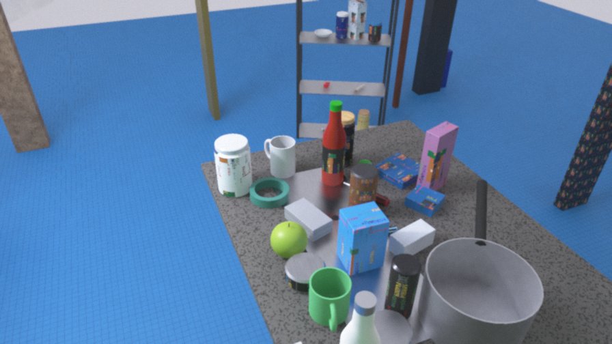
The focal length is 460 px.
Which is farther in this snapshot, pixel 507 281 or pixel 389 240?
pixel 389 240

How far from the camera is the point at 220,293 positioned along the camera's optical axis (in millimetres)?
1827

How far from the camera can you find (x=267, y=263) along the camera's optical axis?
99.1 centimetres

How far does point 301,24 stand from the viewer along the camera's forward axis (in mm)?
2600

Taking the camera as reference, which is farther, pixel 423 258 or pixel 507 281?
pixel 423 258

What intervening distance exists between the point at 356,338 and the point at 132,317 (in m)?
1.338

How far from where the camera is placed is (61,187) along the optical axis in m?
2.390

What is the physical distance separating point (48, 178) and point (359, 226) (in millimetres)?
2156

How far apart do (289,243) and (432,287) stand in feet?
1.012

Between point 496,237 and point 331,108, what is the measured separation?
19.51 inches

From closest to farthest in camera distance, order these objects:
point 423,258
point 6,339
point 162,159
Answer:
point 423,258 < point 6,339 < point 162,159

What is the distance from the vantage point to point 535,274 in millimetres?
817

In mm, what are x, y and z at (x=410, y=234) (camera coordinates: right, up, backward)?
(231, -138, -1003)

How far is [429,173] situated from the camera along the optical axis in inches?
45.52

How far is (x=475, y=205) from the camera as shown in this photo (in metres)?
1.165

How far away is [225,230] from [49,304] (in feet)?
2.480

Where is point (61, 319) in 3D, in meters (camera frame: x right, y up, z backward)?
(-0.921, -0.555, -1.719)

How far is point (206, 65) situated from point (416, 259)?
231.4cm

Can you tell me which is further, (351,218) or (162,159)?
(162,159)

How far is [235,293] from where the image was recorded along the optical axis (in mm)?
1825

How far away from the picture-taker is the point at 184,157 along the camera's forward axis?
2637 mm

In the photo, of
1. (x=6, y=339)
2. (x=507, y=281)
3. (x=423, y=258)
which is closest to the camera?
(x=507, y=281)

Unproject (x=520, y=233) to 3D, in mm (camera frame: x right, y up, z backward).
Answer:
(507, -146, -1078)
